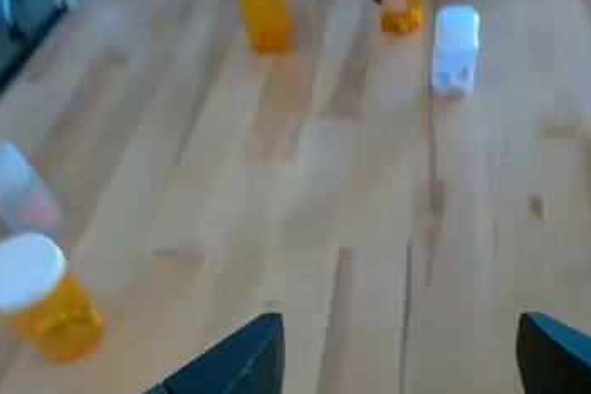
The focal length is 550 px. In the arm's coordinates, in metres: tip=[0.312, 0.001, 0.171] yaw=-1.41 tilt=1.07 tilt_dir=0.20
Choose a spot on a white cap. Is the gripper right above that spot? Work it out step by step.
White cap: at (17, 269)
Spot straight below the gripper: below the picture
Error right in the picture: about -0.190 m
Error up in the picture: about 0.114 m
Picture right, in the arm's axes = (cos(yaw), sin(yaw)) = (cos(-1.41), sin(-1.41)) = (0.160, -0.987)
Picture up, in the arm's axes = (-sin(yaw), cos(yaw)) = (0.987, 0.160)
Move = error right * picture right + error up * picture up = -0.190 * (0.160, -0.987) + 0.114 * (0.987, 0.160) = (0.082, 0.206) m
New position = tip + move = (0.312, 0.001) + (0.082, 0.206) = (0.394, 0.207) m
Distance to move = sqrt(0.082^2 + 0.206^2) = 0.222 m
Lined up (within 0.02 m)? 0.222 >= 0.02, so no
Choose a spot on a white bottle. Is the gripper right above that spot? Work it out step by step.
White bottle: at (457, 20)
Spot straight below the gripper: below the picture
Error right in the picture: about 0.050 m
Error up in the picture: about 0.331 m
Picture right, in the arm's axes = (cos(yaw), sin(yaw)) = (cos(-1.41), sin(-1.41)) = (0.160, -0.987)
Picture up, in the arm's axes = (-sin(yaw), cos(yaw)) = (0.987, 0.160)
Move = error right * picture right + error up * picture up = 0.050 * (0.160, -0.987) + 0.331 * (0.987, 0.160) = (0.335, 0.004) m
New position = tip + move = (0.312, 0.001) + (0.335, 0.004) = (0.647, 0.005) m
Distance to move = sqrt(0.335^2 + 0.004^2) = 0.335 m
Lined up (within 0.02 m)? 0.335 >= 0.02, so no
